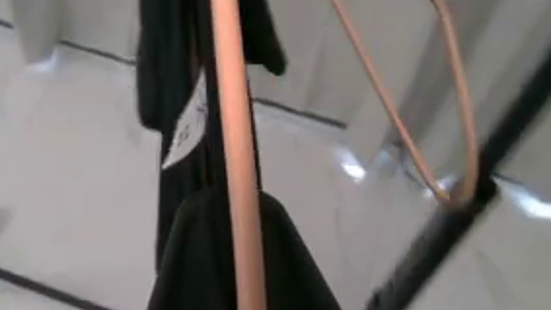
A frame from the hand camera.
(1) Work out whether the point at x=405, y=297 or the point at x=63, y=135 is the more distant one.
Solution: point at x=63, y=135
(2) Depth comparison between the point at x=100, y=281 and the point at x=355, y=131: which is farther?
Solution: point at x=355, y=131
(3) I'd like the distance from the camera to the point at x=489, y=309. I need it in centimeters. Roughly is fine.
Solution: 131
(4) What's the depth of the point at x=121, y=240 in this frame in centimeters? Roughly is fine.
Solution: 124
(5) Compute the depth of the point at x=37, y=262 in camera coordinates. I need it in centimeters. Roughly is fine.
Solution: 117
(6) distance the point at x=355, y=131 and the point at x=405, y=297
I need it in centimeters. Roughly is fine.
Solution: 80
